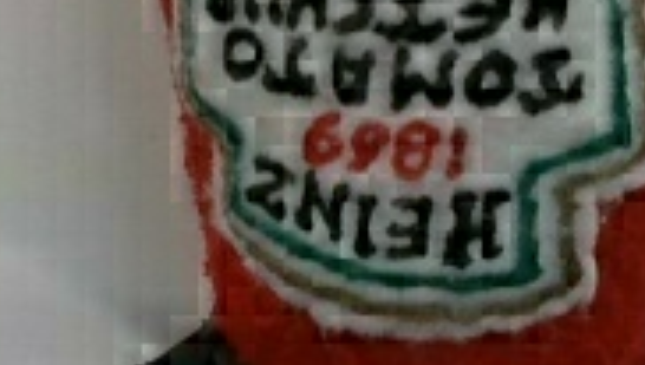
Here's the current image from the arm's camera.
[request] How far do you reckon the Heinz Ketchup at (444, 104) is from the spot at pixel (388, 221)? No need to be exact. Write numbers in words.
[reply] Fifteen millimetres.
[request] depth from camera for the spot at pixel (487, 338)
No need to be exact. Write numbers in words.
[reply] One hundred thirty-five millimetres.
[request] Between the spot at pixel (568, 317) and the spot at pixel (416, 168), what's the distance? No need to be exact. Write numbers in words.
[reply] Twenty-seven millimetres.
[request] For this image, determine the depth of the spot at pixel (388, 221). No need to be exact. Write numbers in words.
[reply] One hundred twenty-eight millimetres.
